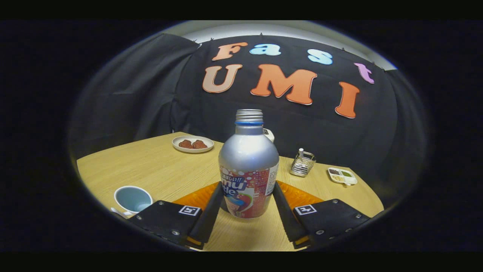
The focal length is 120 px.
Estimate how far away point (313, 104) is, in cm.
59.7
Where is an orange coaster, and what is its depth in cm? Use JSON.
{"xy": [298, 196], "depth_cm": 10.0}
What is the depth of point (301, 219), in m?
0.058
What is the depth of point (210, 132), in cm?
84.8
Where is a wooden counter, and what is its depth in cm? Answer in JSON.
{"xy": [151, 170], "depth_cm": 28.7}
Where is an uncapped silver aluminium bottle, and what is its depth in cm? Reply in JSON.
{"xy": [248, 166], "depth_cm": 10.6}
